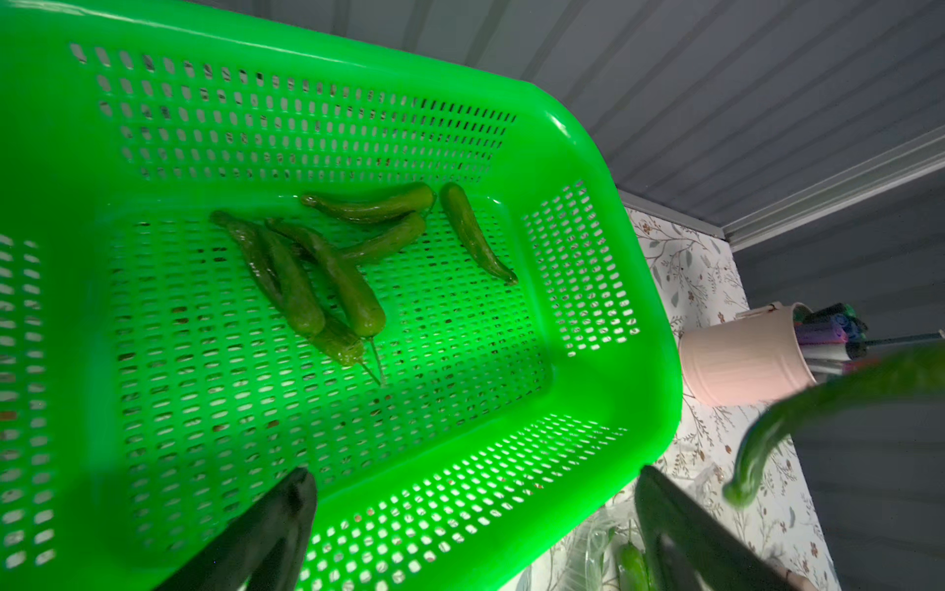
how far the green basket located at [175, 112] from gripper fingers
Report lengths in millimetres. Leave out the unit. Answer: 220
how far the container located at [743, 362] from gripper fingers
Report lengths in millimetres. Leave out the unit. Answer: 389
